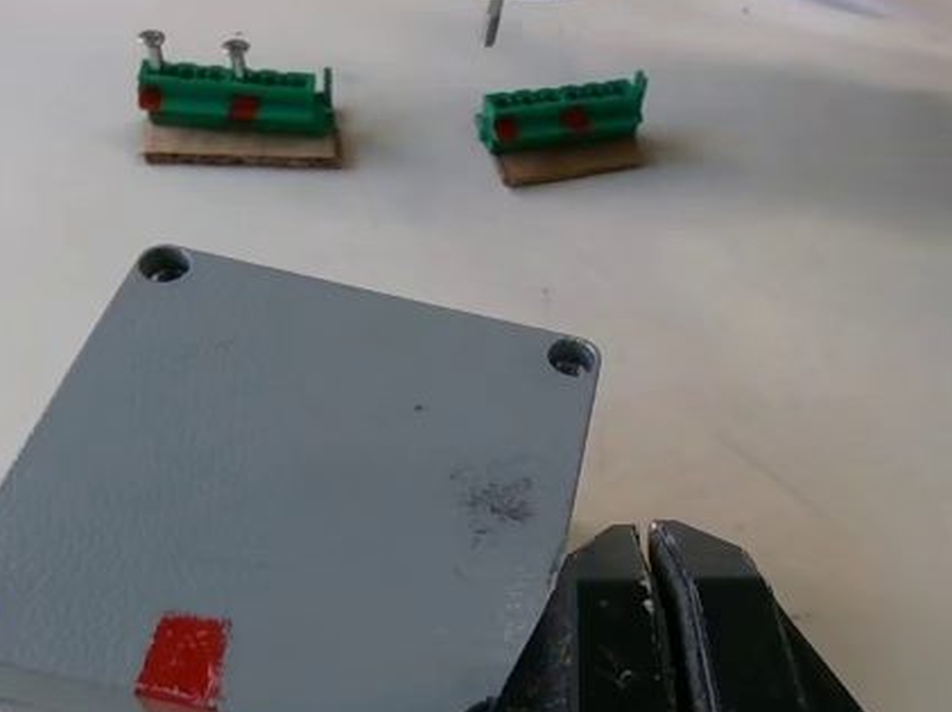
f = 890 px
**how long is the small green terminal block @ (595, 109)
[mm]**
47 mm

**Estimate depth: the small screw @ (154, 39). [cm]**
21.9 cm

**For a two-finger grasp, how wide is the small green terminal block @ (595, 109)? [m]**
0.016 m

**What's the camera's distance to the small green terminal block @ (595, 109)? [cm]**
24.6 cm

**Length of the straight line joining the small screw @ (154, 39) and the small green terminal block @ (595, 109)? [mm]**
114 mm

